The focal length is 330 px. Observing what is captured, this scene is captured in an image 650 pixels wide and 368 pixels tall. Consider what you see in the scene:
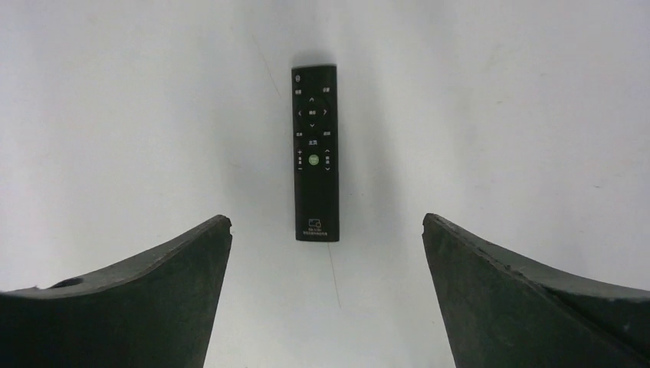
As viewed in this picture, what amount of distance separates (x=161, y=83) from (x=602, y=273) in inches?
16.55

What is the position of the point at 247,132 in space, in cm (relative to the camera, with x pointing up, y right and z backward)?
(5.0, -7.5, -30.9)

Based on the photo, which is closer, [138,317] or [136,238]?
[138,317]

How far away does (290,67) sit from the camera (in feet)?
0.97

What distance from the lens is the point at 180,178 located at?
0.33 metres

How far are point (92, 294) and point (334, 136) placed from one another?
23.0 centimetres

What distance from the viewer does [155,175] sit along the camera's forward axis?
335mm

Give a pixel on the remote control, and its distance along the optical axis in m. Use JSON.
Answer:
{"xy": [315, 153], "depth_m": 0.283}

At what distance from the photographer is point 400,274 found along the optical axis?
11.29 inches

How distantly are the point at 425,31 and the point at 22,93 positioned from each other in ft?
1.43

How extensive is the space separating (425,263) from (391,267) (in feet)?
0.10

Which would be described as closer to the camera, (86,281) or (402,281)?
(86,281)

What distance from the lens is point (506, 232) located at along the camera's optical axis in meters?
0.27

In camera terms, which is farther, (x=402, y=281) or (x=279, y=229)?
(x=279, y=229)

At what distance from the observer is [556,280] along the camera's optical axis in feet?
0.25

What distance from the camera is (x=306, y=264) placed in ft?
1.00

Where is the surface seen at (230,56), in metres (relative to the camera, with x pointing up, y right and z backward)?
(0.121, -0.091, -0.307)

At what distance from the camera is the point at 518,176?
0.26 metres
